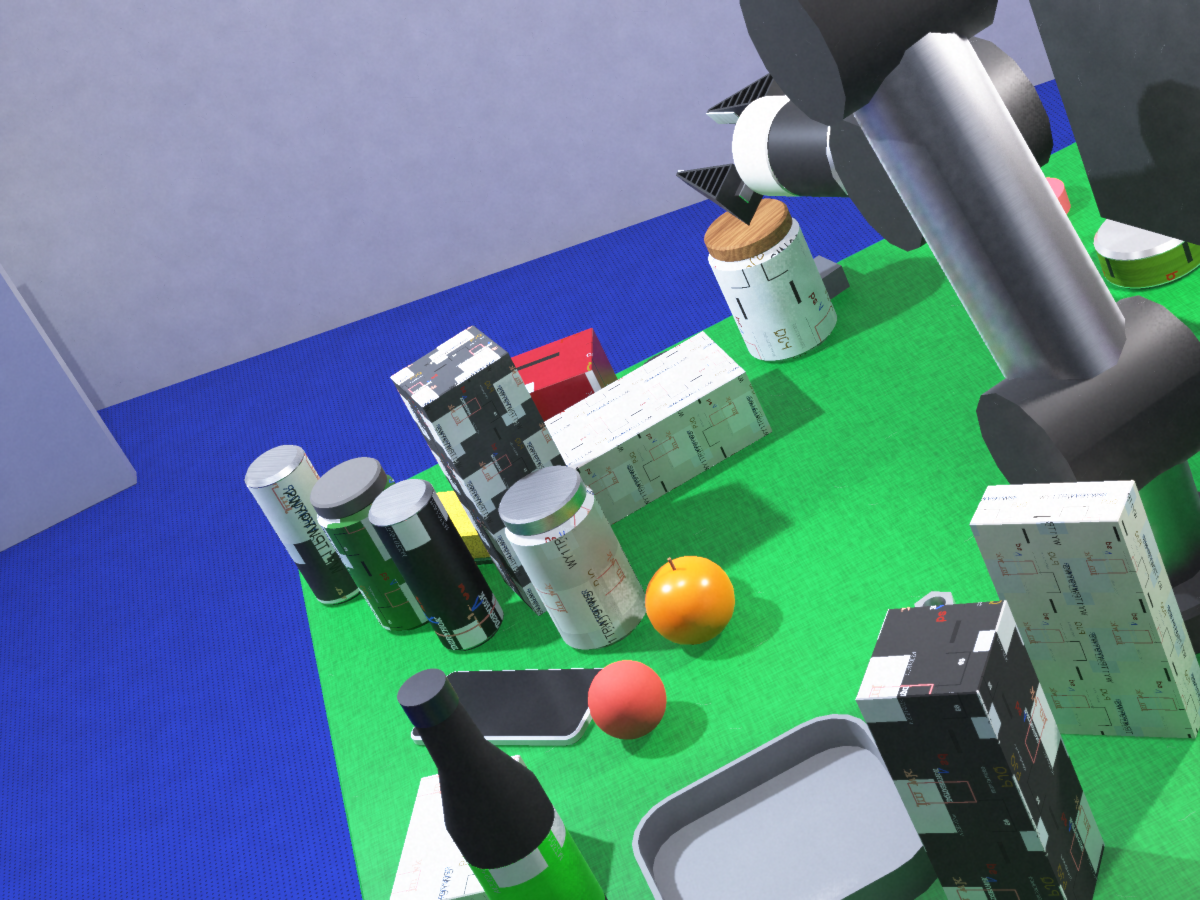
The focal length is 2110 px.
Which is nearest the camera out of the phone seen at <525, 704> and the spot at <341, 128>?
The phone seen at <525, 704>.
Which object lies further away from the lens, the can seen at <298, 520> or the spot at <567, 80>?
The spot at <567, 80>.
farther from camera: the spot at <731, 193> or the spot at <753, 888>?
The spot at <731, 193>.
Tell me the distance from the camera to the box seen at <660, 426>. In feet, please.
5.4 feet.
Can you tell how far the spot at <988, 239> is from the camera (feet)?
4.0 feet.
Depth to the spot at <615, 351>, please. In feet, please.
12.8 feet.
